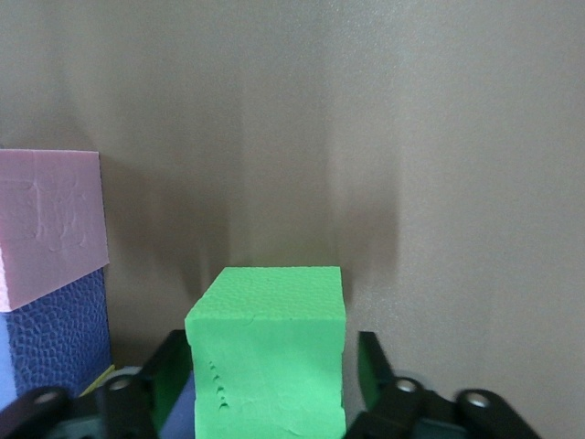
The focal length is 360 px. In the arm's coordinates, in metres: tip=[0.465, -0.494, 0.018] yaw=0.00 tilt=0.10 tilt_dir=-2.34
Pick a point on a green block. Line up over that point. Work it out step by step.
Green block: pixel (267, 352)
Spot straight below the gripper: (273, 357)
Gap right in the picture: about 0.003 m
Gap up in the picture: about 0.024 m
Picture right, in the arm's axes = (cos(yaw), sin(yaw)) = (cos(0.00), sin(0.00)) = (1.000, 0.000)
Picture up, in the arm's axes = (-sin(yaw), cos(yaw)) = (0.000, 1.000)
Move = gap right * picture right + gap up * picture up = 0.003 * (1.000, 0.000) + 0.024 * (0.000, 1.000) = (0.003, 0.024) m
New position = tip + move = (0.465, -0.494) + (0.003, 0.024) = (0.468, -0.470) m
Length of the move = sqrt(0.003^2 + 0.024^2) = 0.024 m
Lined up already (within 0.02 m)? 0.024 >= 0.02, so no
